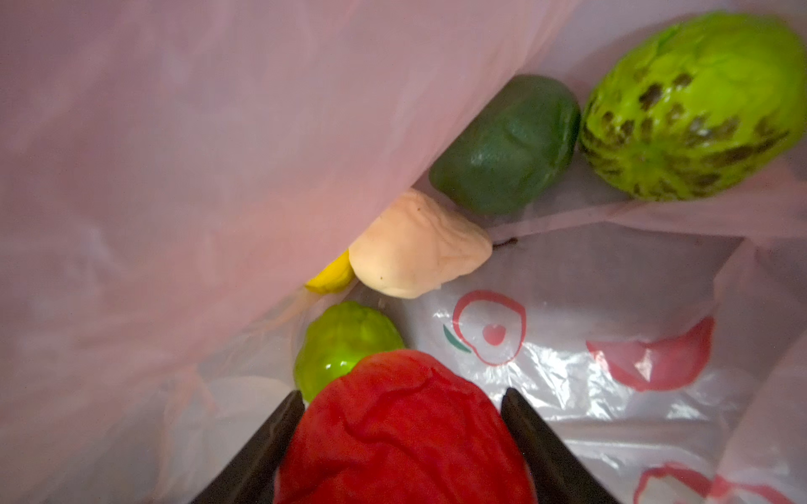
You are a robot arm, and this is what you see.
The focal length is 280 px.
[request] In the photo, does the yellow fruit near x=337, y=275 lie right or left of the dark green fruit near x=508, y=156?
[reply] left
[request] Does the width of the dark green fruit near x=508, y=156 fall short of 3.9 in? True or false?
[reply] true
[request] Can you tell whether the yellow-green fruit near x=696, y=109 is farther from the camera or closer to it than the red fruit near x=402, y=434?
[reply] farther
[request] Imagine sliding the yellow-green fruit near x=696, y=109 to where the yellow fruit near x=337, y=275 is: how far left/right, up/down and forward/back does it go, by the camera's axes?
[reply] left: 6.1 in, down: 2.7 in, forward: 3.8 in
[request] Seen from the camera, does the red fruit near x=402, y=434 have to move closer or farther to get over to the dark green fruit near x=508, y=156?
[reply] farther
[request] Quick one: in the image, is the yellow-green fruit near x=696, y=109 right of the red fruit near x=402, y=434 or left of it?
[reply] right
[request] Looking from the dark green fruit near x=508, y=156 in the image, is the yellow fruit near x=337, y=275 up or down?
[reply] down
